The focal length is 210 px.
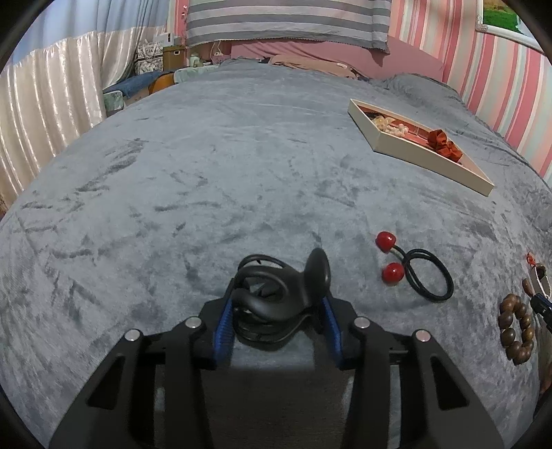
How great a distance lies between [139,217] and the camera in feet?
0.502

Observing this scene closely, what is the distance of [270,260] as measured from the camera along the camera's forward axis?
13.5cm

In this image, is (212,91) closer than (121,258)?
No

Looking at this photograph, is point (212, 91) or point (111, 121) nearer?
point (111, 121)

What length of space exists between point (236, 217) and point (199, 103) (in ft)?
1.223

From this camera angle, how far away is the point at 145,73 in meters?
1.187

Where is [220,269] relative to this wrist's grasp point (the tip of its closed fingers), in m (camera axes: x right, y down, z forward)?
(-0.037, -0.006, 0.003)

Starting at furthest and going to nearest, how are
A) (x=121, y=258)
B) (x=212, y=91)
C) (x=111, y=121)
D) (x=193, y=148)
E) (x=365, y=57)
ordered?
(x=365, y=57), (x=212, y=91), (x=111, y=121), (x=193, y=148), (x=121, y=258)

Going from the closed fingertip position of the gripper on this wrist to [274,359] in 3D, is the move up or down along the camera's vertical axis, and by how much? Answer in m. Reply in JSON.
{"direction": "down", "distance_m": 0.037}

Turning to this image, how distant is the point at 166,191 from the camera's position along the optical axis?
0.585ft

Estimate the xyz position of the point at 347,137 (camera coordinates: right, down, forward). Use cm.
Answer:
(11.6, -14.6, 31.6)

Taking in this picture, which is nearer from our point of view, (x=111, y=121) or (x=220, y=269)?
(x=220, y=269)

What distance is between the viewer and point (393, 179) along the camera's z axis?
241 mm

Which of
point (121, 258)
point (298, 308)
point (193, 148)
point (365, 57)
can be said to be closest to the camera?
point (298, 308)

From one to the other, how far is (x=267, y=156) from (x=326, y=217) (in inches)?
4.23

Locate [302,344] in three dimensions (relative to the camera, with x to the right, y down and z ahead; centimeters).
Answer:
(1.4, 6.6, 10.6)

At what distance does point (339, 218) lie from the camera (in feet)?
0.583

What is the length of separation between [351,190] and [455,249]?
0.135 m

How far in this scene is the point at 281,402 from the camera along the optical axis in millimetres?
81

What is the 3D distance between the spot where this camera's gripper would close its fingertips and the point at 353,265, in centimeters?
5.8

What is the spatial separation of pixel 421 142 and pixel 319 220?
0.446 m

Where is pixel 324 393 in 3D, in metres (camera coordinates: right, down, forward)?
(0.025, 0.089, 0.085)

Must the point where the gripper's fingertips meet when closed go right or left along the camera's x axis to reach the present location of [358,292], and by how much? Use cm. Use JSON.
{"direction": "right", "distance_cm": 5.5}

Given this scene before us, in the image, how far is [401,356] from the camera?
2.32 inches

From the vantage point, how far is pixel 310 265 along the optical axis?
0.092 m

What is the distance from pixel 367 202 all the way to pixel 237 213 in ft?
0.415

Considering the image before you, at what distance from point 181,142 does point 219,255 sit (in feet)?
0.636
